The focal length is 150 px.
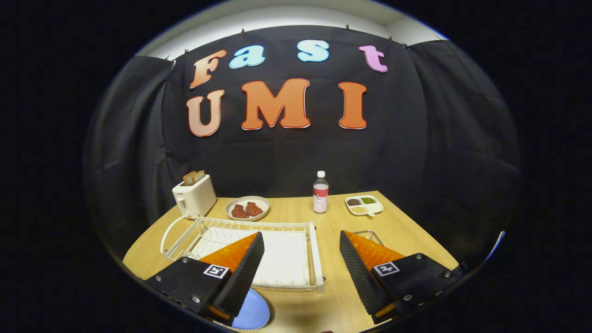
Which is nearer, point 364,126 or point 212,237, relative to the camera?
point 212,237

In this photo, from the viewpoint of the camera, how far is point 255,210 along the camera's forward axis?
594 millimetres

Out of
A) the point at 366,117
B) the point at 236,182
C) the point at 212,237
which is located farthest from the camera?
the point at 236,182

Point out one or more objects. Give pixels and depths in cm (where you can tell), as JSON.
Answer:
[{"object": "wire basket", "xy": [368, 234]}, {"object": "light blue plate", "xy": [253, 312]}, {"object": "white wire dish rack", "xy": [277, 226]}, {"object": "table", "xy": [407, 231], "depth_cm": 39.8}, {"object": "clear bottle", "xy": [321, 193]}, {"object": "white toaster", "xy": [194, 196], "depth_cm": 48.8}]

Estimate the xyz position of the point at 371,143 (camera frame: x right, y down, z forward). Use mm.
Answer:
(391, -181, 747)

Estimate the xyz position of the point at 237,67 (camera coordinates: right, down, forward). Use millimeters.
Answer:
(-358, -689, 599)

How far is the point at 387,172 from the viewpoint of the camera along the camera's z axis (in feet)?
2.590

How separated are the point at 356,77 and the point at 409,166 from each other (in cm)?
67.5

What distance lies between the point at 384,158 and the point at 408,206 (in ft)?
1.429

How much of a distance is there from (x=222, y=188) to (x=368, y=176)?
2.802ft

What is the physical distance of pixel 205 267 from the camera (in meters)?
0.061

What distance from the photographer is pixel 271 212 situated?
1.977ft

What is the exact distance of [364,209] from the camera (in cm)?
56.3

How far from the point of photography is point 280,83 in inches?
25.34

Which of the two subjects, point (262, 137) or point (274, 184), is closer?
point (262, 137)

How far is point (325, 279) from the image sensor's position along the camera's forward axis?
270 mm

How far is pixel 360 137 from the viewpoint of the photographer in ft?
2.418

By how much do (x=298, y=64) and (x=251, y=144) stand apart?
1.862 feet
